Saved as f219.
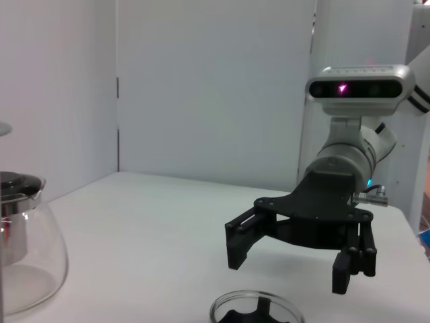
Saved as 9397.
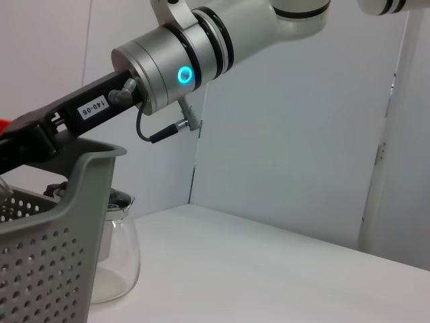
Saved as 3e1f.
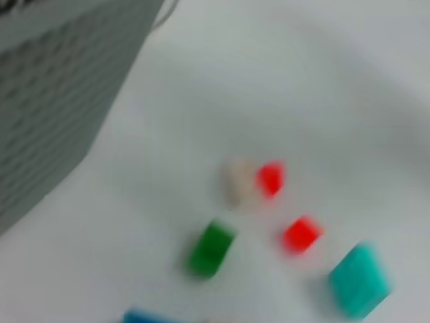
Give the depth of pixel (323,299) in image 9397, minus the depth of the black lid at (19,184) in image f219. 190 mm.
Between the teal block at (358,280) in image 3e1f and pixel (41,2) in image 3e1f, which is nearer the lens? Pixel (41,2) in image 3e1f.
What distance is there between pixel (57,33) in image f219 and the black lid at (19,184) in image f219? About 382 mm.
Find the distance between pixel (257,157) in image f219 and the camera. About 877 mm.
